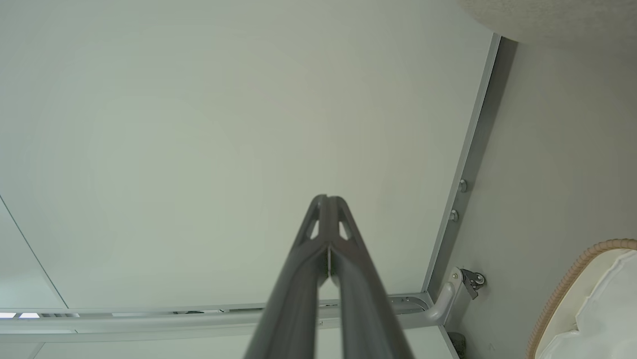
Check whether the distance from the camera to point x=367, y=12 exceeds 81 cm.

no

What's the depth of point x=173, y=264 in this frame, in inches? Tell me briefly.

The camera is separated from point x=173, y=264 by 31.4 in.

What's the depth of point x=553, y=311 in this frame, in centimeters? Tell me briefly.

Point x=553, y=311 lies at roughly 37.0 cm from the camera.

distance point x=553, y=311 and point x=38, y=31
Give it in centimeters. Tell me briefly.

As the crow flies, point x=553, y=311 to point x=38, y=31 is 99.8 cm.

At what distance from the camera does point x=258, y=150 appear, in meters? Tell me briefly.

From the lens, point x=258, y=150 is about 0.662 m away.

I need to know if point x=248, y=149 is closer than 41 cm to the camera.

no

